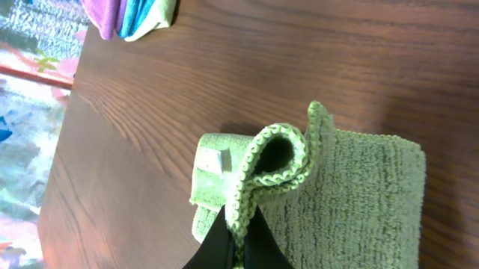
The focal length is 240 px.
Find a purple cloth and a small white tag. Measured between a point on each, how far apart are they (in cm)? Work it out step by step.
Purple cloth: at (120, 15), depth: about 37.5 cm
Small white tag: at (210, 163), depth: about 22.5 cm
Difference across the image: about 26.3 cm
Depth difference = 37.5 - 22.5 = 15.0 cm
Straight-line distance = sqrt(difference across the image^2 + depth difference^2) = sqrt(26.3^2 + 15.0^2) = 30.3 cm
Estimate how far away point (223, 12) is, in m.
0.283
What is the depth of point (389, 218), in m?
0.116
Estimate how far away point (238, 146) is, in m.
0.211
